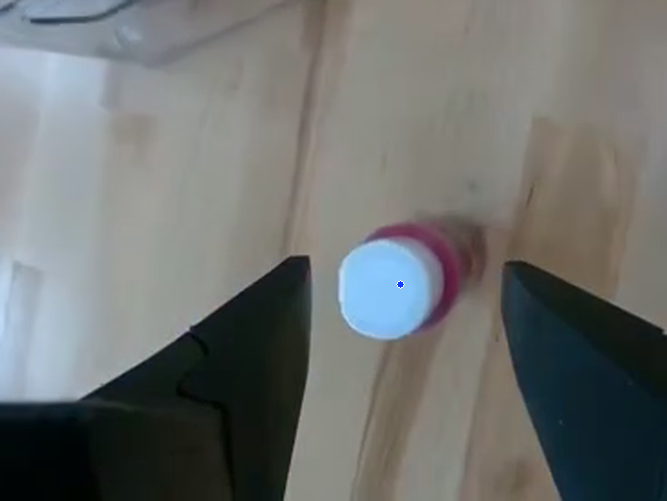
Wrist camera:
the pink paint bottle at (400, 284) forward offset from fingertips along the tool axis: 1.6 inches
